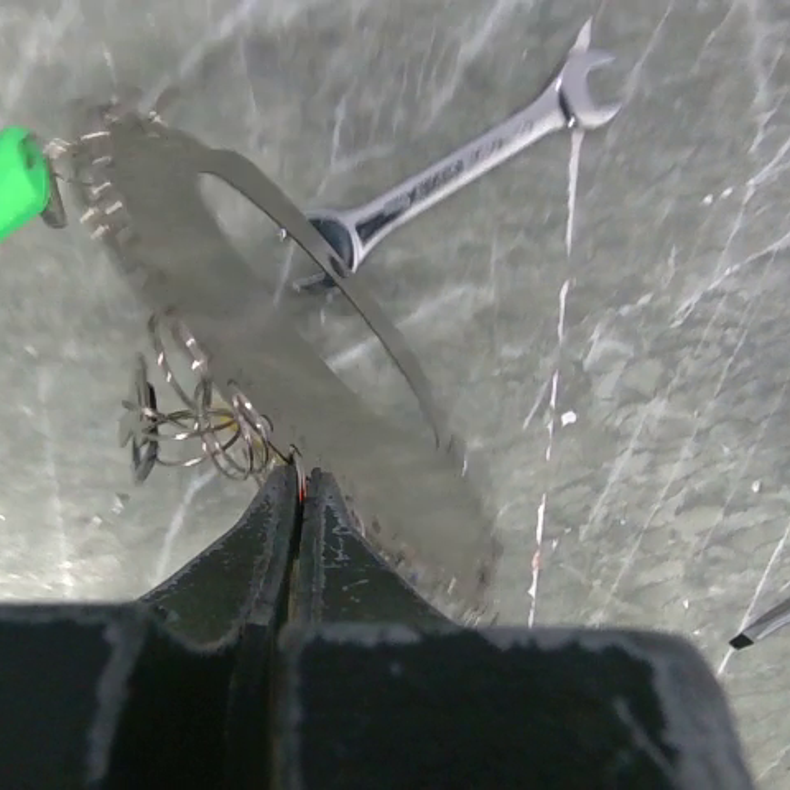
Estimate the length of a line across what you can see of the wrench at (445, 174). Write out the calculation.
Real size ≈ 13.4 cm
Endpoints: (332, 246), (588, 85)
Size in the image = √((588 - 332)² + (246 - 85)²) = 302 px
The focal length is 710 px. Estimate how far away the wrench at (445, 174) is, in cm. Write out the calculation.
Distance = focal length · real size / size in the image = 710 · 13.4 / 302 = 31.5 cm
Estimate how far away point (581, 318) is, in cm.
32.8
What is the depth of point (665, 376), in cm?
33.9
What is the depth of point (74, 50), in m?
0.276
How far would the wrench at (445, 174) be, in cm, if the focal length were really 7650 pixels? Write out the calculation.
Distance = focal length · real size / size in the image = 7650 · 13.4 / 302 = 339.4 cm
